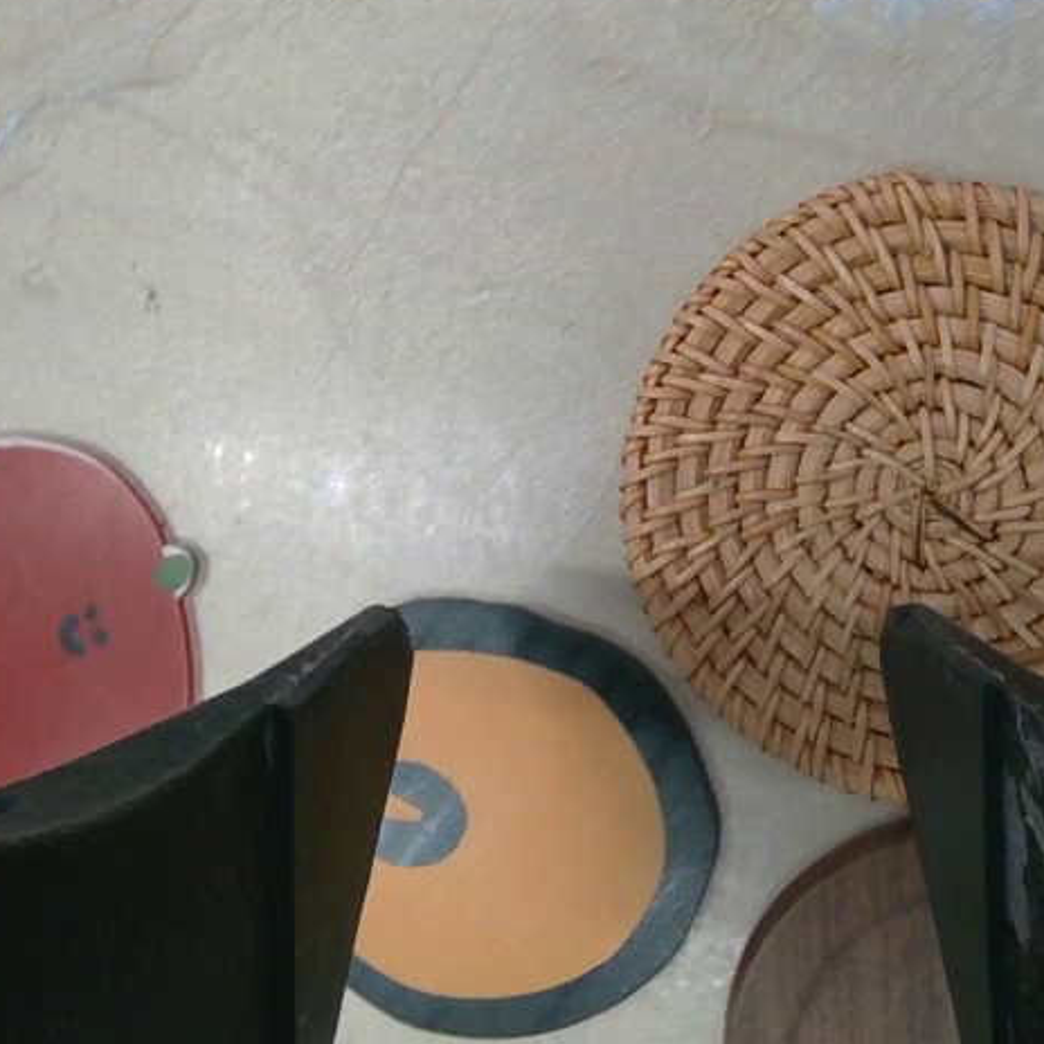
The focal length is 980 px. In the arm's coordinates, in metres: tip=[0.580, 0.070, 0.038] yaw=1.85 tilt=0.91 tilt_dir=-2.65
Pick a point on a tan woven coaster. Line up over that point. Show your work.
Tan woven coaster: at (950, 421)
Where the gripper would land: (669, 612)
Offset right in the image ≈ 0.045 m
Offset up in the image ≈ 0.031 m
Image right, in the arm's axes = (cos(yaw), sin(yaw)) = (cos(1.85), sin(1.85)) = (-0.276, 0.961)
Image up, in the arm's axes = (-sin(yaw), cos(yaw)) = (-0.961, -0.276)
Move = offset right × image right + offset up × image up = 0.045 × (-0.276, 0.961) + 0.031 × (-0.961, -0.276) = (-0.042, 0.035) m
New position = tip + move = (0.580, 0.070) + (-0.042, 0.035) = (0.538, 0.105) m
Length of the move = √((-0.042)² + 0.035²) = 0.055 m
Lined up to begin with (within 0.02 m)? 0.055 ≥ 0.02, so no
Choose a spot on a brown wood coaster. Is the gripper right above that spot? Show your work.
Brown wood coaster: at (838, 977)
Where the gripper would land: (669, 612)
Offset right in the image ≈ 0.029 m
Offset up in the image ≈ -0.060 m
Image right, in the arm's axes = (cos(yaw), sin(yaw)) = (cos(1.85), sin(1.85)) = (-0.276, 0.961)
Image up, in the arm's axes = (-sin(yaw), cos(yaw)) = (-0.961, -0.276)
Move = offset right × image right + offset up × image up = 0.029 × (-0.276, 0.961) + (-0.060) × (-0.961, -0.276) = (0.050, 0.044) m
New position = tip + move = (0.580, 0.070) + (0.050, 0.044) = (0.630, 0.114) m
Length of the move = √(0.050² + 0.044²) = 0.067 m
Lined up (within 0.02 m)? 0.067 ≥ 0.02, so no
